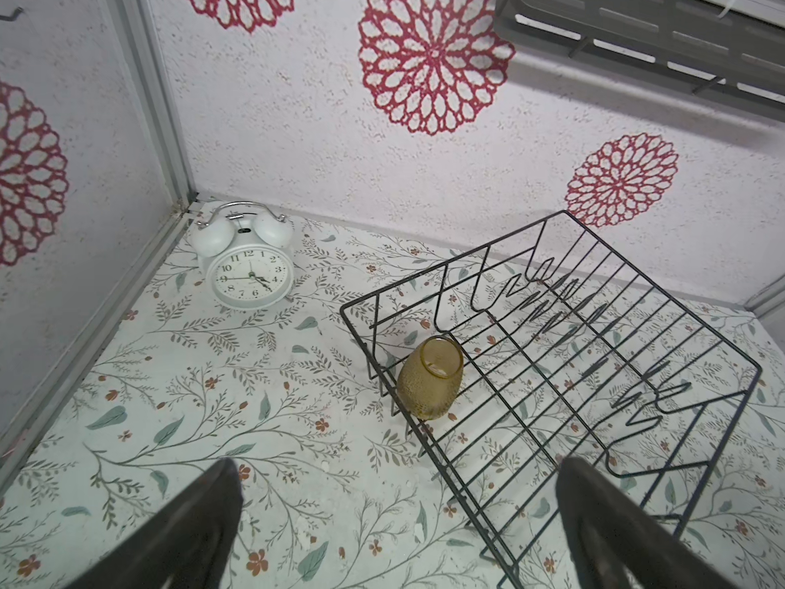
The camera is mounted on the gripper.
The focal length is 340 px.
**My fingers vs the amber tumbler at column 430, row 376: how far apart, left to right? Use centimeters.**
right by 2.2cm

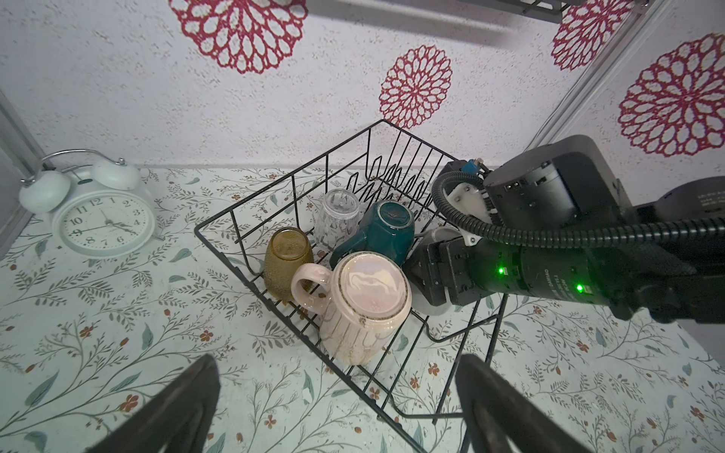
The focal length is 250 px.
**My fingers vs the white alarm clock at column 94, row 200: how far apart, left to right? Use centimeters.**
left by 29.5cm

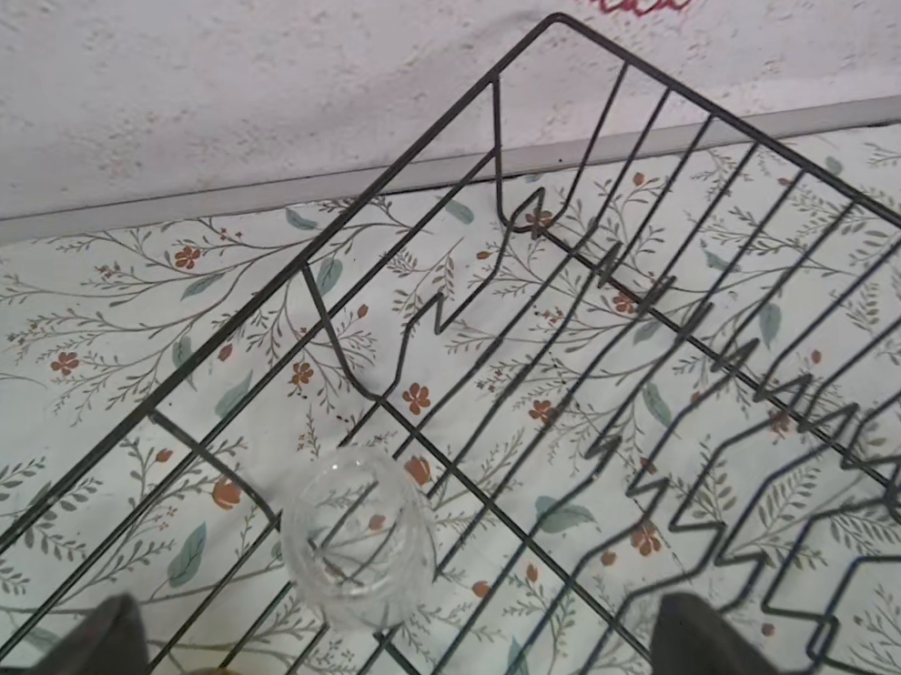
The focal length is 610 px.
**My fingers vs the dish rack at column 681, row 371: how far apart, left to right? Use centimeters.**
right by 15.4cm

